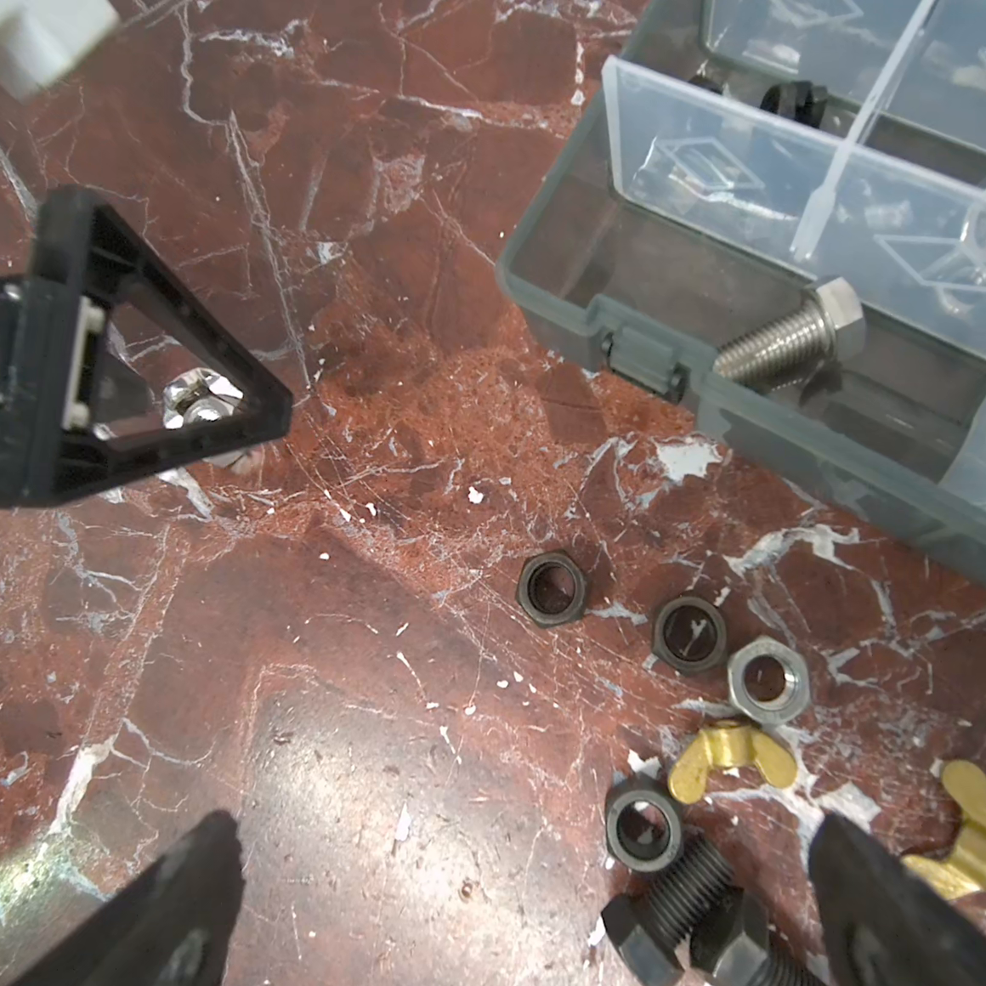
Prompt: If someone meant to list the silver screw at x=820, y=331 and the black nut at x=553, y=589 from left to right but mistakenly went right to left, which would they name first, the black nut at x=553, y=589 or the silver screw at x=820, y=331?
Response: the silver screw

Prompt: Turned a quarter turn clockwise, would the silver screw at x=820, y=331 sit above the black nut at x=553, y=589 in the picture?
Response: no

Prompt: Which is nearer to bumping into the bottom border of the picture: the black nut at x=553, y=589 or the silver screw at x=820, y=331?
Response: the black nut

